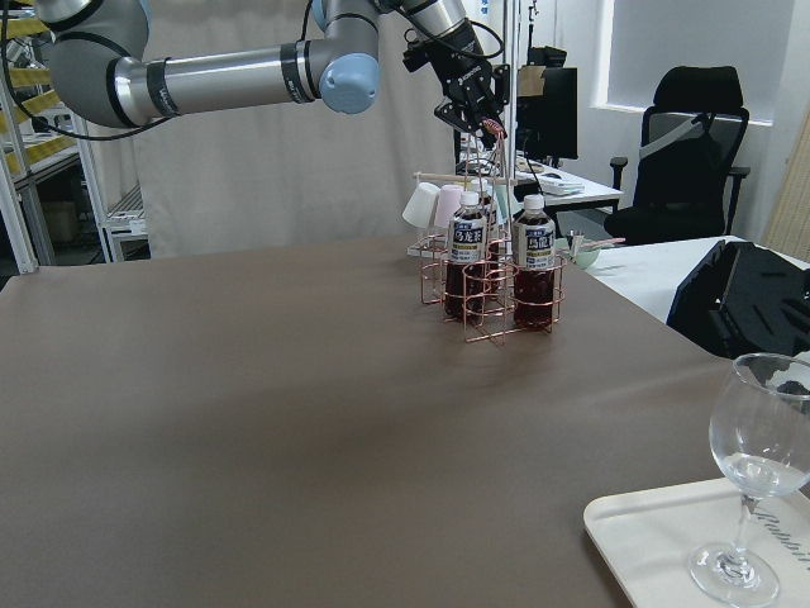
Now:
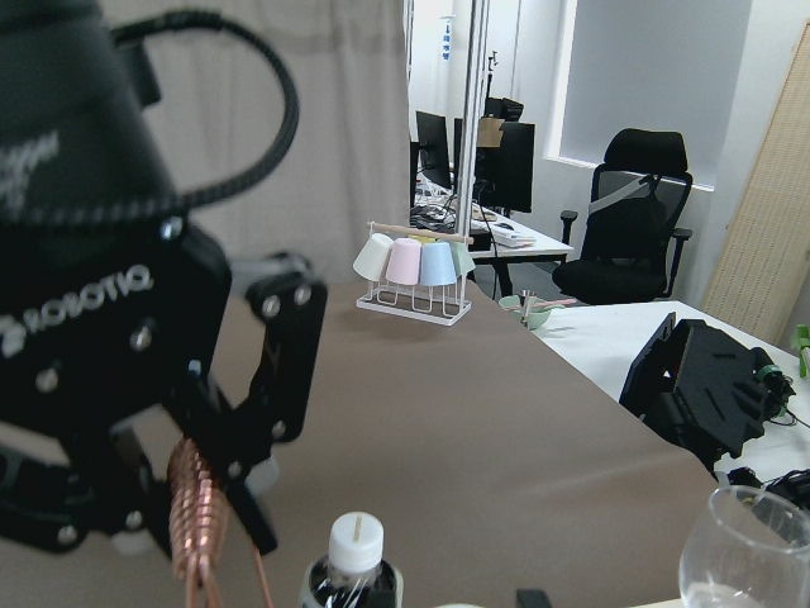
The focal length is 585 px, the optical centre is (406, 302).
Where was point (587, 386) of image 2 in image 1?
[636, 312]
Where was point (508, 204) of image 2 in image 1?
[554, 153]
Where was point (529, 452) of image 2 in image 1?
[578, 369]
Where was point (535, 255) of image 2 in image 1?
[585, 201]
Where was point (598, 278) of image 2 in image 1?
[651, 222]
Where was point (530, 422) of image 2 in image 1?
[579, 344]
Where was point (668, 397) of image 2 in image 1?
[715, 314]
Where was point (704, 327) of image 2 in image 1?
[752, 248]
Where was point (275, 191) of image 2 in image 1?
[323, 155]
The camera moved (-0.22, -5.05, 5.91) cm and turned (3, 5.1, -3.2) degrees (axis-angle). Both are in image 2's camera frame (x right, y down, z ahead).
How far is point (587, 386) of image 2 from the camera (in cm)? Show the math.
Match in image 1: (636, 312)
Lens distortion: small
With the camera's turn undone = (636, 312) rotated by (-3, -5.1, 3.2) degrees = (577, 353)
Disparity in y = 353 - 386 = -33 px
Pixels from centre = 353 - 302 = 51 px
Depth = (focal length * move down - pixels from centre * move ahead) / disparity = (585 * (-5.05) - 51 * 5.91) / (-33) = (-2954.25 - 301.41) / (-33) = -3255.66 / (-33) = 98.7 cm
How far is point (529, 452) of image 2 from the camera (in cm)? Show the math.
Match in image 1: (578, 369)
Lens distortion: small
With the camera's turn undone = (578, 369) rotated by (-3, -5.1, 3.2) degrees = (519, 406)
Disparity in y = 406 - 452 = -46 px
Pixels from centre = 406 - 302 = 104 px
Depth = (focal length * move down - pixels from centre * move ahead) / disparity = (585 * (-5.05) - 104 * 5.91) / (-46) = (-2954.25 - 614.64) / (-46) = -3568.89 / (-46) = 77.6 cm
